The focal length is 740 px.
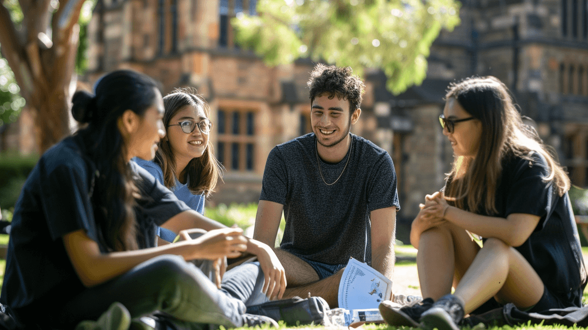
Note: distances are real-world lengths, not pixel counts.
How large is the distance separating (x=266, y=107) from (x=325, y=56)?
5.22 metres

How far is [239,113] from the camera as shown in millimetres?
19912

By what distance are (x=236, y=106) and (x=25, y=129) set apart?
10847mm

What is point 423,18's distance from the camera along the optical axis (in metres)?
14.9

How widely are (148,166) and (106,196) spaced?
3.89 feet

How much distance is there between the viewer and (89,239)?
9.50 feet

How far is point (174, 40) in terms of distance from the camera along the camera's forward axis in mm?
19933

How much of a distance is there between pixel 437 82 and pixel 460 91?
23762 millimetres

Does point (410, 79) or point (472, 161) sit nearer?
point (472, 161)

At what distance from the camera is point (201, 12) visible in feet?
62.5

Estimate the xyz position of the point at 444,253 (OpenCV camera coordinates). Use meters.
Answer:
(0.76, 0.45, 3.77)

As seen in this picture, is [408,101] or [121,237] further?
[408,101]

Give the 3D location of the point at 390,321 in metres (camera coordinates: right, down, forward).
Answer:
(0.45, 0.73, 3.49)

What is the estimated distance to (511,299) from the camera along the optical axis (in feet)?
12.6

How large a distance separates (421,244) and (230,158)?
53.5 ft

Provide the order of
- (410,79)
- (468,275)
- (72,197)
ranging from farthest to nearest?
(410,79)
(468,275)
(72,197)

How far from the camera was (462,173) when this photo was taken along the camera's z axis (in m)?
3.96

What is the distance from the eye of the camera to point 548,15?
27.8 m

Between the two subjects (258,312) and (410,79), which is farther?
(410,79)

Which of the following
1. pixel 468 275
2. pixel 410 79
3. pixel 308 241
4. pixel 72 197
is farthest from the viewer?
pixel 410 79

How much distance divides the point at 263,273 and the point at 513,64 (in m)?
25.8

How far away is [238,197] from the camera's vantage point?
766 inches

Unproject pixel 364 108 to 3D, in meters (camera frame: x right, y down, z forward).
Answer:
(1.99, -1.60, 20.92)
